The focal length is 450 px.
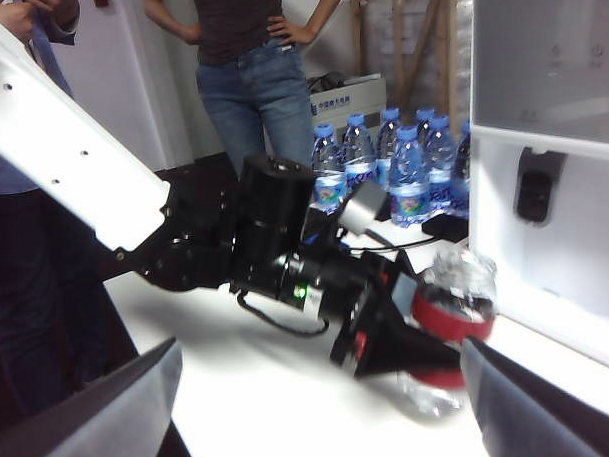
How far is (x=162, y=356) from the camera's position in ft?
0.301

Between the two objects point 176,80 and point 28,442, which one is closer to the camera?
point 28,442

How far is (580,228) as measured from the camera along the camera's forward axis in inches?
18.01

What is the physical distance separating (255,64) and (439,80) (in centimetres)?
102.1

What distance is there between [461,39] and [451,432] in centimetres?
195.4

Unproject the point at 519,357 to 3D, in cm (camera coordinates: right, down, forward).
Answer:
(22.8, 13.7, 48.0)

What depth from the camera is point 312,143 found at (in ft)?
5.026

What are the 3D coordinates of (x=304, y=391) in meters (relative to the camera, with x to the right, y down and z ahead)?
(0.000, 0.171, 0.478)

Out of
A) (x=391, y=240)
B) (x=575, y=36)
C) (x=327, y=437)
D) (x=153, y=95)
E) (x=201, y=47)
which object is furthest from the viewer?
(x=153, y=95)

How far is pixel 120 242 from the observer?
35.9cm

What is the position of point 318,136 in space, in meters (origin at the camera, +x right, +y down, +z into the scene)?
(0.026, -0.169, 0.835)

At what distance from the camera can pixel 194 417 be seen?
0.468 m

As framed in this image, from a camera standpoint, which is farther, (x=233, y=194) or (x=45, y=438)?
(x=233, y=194)

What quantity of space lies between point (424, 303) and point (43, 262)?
1024 millimetres

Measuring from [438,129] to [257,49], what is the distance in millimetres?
808

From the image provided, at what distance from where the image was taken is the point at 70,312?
4.383 feet

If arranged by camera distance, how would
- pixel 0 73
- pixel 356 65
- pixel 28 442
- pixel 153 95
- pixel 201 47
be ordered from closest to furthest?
pixel 28 442
pixel 0 73
pixel 201 47
pixel 356 65
pixel 153 95

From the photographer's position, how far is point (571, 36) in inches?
14.09

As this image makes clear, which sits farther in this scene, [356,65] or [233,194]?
[356,65]

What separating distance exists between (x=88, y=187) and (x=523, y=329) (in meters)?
0.469

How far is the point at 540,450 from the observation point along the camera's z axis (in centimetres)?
7.3

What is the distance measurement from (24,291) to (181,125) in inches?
102.44

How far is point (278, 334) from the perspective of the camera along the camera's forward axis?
22.32 inches
